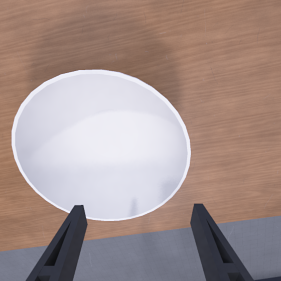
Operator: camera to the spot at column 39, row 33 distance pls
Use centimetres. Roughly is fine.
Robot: 19 cm
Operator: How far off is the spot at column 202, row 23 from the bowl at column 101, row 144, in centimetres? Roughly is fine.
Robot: 18 cm
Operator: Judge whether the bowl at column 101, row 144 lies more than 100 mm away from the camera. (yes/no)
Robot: yes
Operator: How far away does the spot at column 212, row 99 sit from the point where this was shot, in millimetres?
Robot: 221 mm
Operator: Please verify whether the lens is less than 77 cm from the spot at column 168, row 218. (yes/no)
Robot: yes
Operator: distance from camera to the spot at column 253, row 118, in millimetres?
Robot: 234 mm
